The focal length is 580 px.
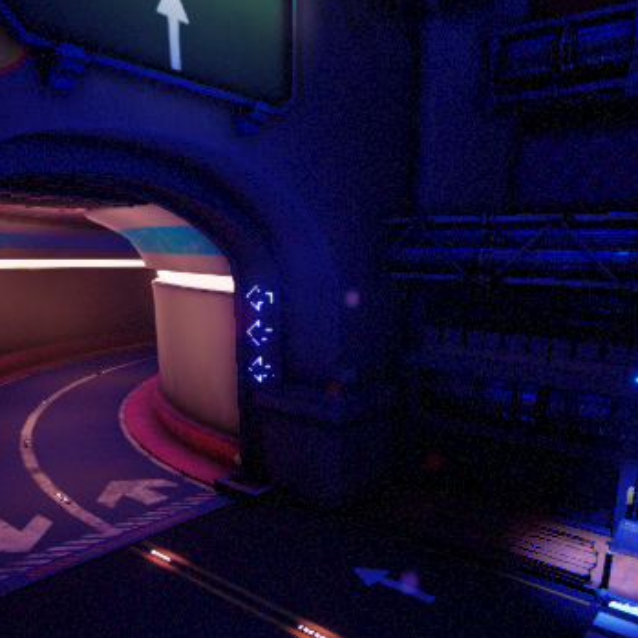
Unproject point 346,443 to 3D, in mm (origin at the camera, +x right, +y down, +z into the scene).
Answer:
(1076, 4683, 21163)

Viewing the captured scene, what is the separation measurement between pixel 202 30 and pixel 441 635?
1593 cm

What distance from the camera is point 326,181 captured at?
20089mm

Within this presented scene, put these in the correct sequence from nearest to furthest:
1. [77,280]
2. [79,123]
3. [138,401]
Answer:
[79,123]
[138,401]
[77,280]

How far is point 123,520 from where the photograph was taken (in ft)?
69.0

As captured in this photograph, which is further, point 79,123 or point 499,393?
point 499,393

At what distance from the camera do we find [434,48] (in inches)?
910

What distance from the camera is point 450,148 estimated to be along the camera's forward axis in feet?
76.6

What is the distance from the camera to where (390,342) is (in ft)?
77.4

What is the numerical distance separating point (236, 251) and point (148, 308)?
4413cm

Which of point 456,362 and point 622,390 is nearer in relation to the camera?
point 622,390

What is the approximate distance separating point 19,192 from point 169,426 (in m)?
15.4

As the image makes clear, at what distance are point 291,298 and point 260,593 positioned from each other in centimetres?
1070

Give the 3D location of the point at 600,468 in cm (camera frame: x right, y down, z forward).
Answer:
(990, 525, 1903)

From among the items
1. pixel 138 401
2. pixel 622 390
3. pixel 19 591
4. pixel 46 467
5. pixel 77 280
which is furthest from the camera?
pixel 77 280

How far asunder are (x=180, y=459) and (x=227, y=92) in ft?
55.6

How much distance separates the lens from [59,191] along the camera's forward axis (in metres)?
19.6

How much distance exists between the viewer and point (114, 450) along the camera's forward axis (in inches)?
1140

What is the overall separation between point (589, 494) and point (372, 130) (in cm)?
1494

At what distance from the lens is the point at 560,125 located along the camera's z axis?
23.3 metres

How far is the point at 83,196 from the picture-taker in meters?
20.1

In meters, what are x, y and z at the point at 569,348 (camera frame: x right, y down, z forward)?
(8.58, 1.05, 19.29)

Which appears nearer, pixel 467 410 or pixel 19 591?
pixel 19 591
